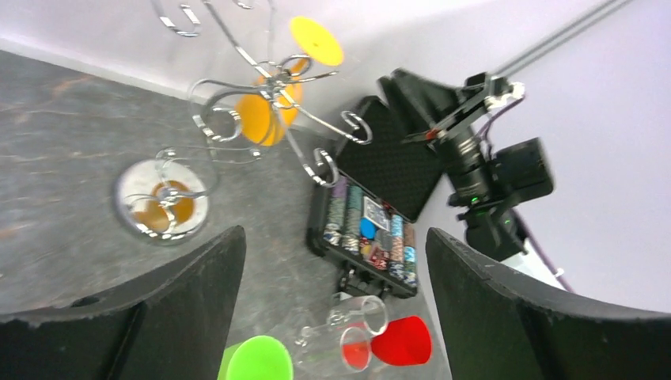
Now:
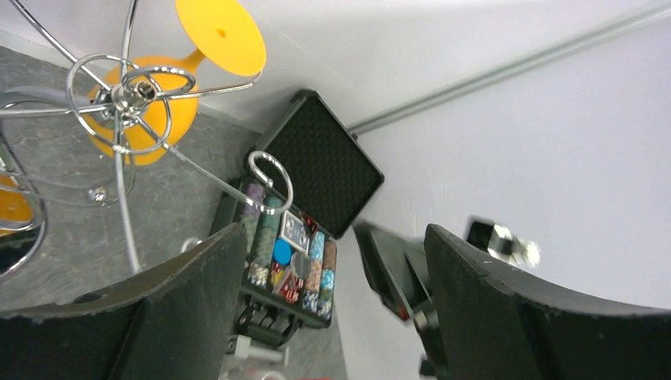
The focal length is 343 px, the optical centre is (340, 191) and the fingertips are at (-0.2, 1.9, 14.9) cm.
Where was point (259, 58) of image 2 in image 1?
[339, 56]
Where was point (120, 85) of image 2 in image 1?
[274, 72]
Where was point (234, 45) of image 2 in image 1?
[324, 50]
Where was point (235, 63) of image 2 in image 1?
[326, 60]
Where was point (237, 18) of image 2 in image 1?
[323, 36]
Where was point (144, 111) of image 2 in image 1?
[286, 85]
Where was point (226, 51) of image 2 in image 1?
[320, 53]
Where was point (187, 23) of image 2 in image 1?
[298, 39]
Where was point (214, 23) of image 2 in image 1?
[311, 40]
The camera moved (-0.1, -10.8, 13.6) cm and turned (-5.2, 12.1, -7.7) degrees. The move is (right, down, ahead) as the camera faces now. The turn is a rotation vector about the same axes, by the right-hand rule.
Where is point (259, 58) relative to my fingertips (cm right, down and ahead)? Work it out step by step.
Match in image 1: (339, 56)
Lens distortion: small
With the camera's turn undone = (339, 56) rotated by (5.2, -12.1, 7.7) degrees = (286, 12)
Shift in y = 12 - 58 = -46 px
Pixels from centre = 12 - 191 = -179 px
Depth = (focal length · move down - pixels from centre · move ahead) / shift = (343 · (-10.8) - (-179) · 13.6) / (-46) = (-3704.4 - (-2434.4)) / (-46) = -1270 / (-46) = 27.6 cm
Right of the camera = (x - centre x) · depth / focal length = (259 - 340) · 27.6 / 343 = -6.5 cm
Down from the camera = (y - centre y) · depth / focal length = (58 - 191) · 27.6 / 343 = -10.7 cm
Offset = (right, down, depth) - fingertips = (-6.5, -10.7, 27.6) - (-0.2, 1.9, 14.9) = (-6.3, -12.6, 12.7) cm
Would closing now pinch that exact spot? no
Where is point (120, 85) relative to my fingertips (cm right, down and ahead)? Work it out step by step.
Match in image 1: (274, 72)
Lens distortion: small
With the camera's turn undone = (274, 72) rotated by (5.2, -12.1, 7.7) degrees = (211, 13)
Shift in x = 211 - 120 = 91 px
Pixels from centre = 211 - 340 = -129 px
Depth = (focal length · move right - pixels from centre · move ahead) / shift = (343 · (-0.1) - (-129) · 13.6) / 91 = (-34.3 - (-1754.4)) / 91 = 1720.1 / 91 = 18.9 cm
Right of the camera ≈ -12.3 cm
Down from the camera ≈ -5.9 cm
Offset = (right, down, depth) - fingertips = (-12.3, -5.9, 18.9) - (-0.2, 1.9, 14.9) = (-12.1, -7.8, 4.0) cm
Would closing now pinch that exact spot? no
